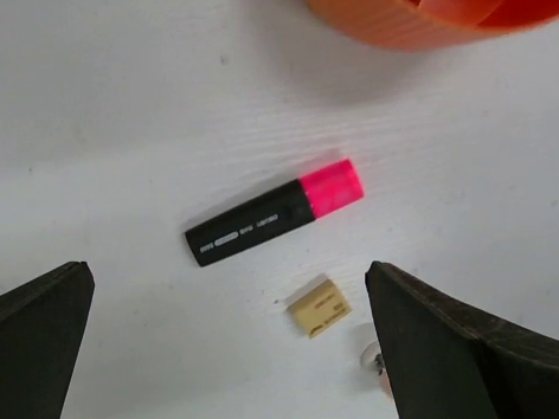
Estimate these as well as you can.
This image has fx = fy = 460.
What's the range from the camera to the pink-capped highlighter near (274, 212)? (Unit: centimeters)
Around 26.2 cm

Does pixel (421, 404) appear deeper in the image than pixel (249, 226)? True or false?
False

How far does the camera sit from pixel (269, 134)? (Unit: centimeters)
Around 26.8 cm

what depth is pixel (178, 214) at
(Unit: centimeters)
Around 26.6 cm

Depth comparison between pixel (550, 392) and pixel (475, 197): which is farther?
Pixel (475, 197)

